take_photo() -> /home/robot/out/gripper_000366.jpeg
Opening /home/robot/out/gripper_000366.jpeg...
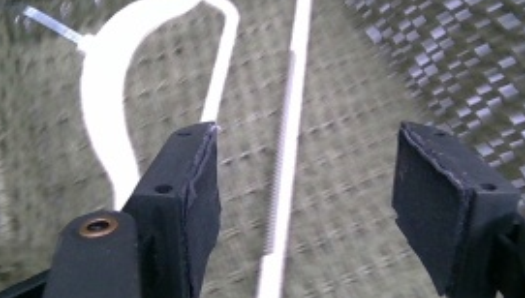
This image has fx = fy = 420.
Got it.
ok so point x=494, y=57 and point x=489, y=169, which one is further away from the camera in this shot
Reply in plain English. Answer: Point x=494, y=57 is further.
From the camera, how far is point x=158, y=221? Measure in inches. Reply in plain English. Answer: Estimated at 3.1 inches.
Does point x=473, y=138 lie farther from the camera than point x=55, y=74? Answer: no
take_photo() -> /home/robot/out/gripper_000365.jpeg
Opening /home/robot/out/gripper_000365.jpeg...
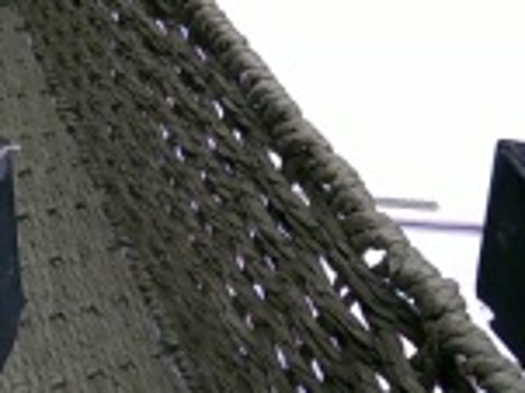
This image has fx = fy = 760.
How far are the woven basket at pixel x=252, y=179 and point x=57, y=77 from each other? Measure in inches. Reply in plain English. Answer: ~7.0 inches
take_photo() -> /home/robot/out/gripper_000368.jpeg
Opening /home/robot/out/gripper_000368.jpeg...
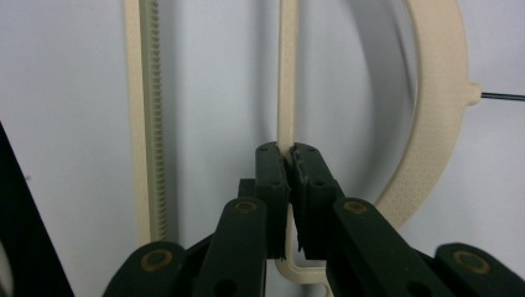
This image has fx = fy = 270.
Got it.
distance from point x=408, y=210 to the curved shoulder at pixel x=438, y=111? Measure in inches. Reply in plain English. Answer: It's about 1.3 inches.
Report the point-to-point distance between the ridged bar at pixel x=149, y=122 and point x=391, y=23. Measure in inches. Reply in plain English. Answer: Looks like 4.2 inches.
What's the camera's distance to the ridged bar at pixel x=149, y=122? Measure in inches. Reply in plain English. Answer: Its depth is about 3.7 inches.
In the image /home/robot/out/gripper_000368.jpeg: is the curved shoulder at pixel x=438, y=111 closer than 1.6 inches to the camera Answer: no
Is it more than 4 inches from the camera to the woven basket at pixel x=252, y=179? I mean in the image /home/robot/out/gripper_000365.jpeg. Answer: yes
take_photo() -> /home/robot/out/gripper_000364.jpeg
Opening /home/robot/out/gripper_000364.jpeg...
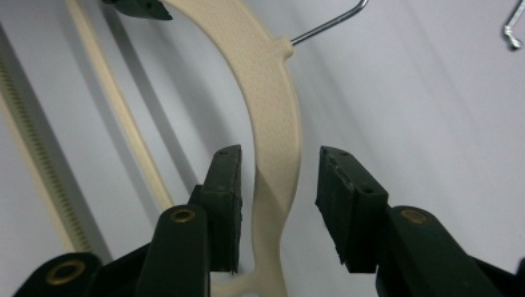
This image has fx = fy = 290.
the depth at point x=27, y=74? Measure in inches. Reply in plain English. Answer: 5.9 inches or so.
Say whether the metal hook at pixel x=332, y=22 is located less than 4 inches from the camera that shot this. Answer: no
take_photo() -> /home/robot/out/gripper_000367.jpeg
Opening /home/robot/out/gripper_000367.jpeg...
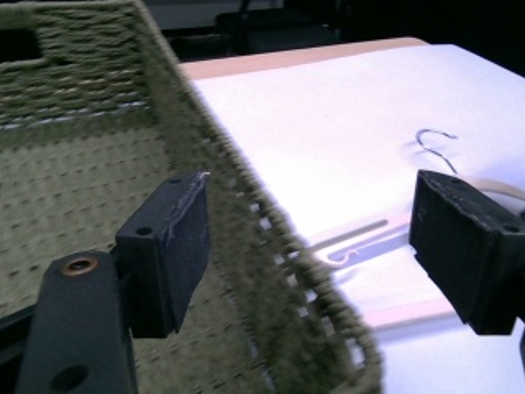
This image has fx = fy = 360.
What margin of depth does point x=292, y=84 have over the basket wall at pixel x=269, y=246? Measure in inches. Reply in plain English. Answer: Something like 13.3 inches.
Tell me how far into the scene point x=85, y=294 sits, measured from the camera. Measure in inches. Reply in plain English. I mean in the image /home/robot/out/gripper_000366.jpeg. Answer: That's 2.3 inches.
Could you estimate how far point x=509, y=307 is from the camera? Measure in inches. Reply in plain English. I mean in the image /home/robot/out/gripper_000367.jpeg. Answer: About 2.9 inches.
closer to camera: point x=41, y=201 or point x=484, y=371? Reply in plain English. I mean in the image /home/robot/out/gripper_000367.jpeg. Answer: Point x=484, y=371 sits closer.
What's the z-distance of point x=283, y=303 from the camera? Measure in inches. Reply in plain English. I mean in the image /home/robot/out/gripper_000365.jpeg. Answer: Its depth is about 7.0 inches.
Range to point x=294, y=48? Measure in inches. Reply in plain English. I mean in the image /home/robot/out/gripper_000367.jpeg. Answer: I'd say 41.3 inches.
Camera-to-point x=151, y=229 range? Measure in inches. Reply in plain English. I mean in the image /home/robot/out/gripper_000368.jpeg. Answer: Looks like 3.9 inches.
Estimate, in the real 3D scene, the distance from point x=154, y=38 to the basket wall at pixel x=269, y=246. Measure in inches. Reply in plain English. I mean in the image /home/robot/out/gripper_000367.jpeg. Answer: It comes to 8.4 inches.
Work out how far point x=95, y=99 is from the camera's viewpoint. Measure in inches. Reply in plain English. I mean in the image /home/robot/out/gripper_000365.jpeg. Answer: Roughly 11.1 inches.
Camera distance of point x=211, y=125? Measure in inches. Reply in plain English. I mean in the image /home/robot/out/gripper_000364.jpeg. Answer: 6.1 inches.
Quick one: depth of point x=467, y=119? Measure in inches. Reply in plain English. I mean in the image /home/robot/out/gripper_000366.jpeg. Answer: It's 10.1 inches away.
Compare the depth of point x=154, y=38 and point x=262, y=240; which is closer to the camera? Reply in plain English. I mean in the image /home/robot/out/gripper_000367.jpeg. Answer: It looks like point x=262, y=240 is nearer.
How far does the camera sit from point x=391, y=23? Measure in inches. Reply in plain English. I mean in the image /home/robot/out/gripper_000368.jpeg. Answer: The depth is 4.5 inches.
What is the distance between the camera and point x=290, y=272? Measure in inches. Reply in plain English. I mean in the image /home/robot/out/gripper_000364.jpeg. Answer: Point x=290, y=272 sits about 5.9 inches away.
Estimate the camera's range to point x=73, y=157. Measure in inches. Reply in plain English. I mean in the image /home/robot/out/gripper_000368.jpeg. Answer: I'd say 4.5 inches.
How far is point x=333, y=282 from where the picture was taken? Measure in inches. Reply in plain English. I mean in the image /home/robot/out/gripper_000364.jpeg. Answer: Looks like 5.9 inches.
